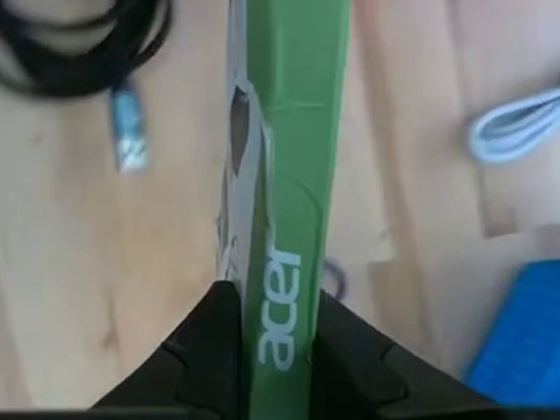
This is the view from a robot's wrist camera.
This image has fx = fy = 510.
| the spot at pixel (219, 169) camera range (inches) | 9 |
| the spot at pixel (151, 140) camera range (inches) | 9 |
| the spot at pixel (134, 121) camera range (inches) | 8 |
